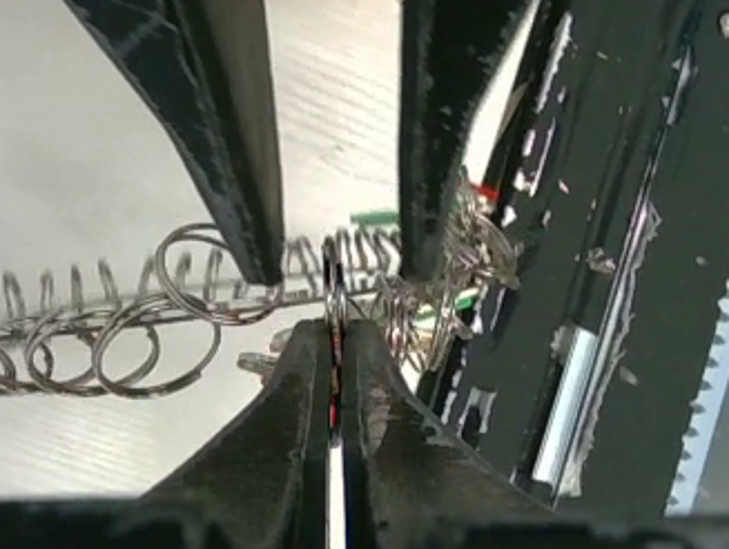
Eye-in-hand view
Estimate depth: the surface at (545, 407). In centimetres, please. Leave out the unit.
Answer: 38.9
Estimate depth: the surface at (310, 193). In centimetres, please. Leave out the unit.
Answer: 36.6
Estimate depth: the surface at (299, 90). In centimetres, please. Leave out the unit.
Answer: 36.2
Estimate depth: the surface at (415, 507). In centimetres, please. Leave out the unit.
Answer: 7.4
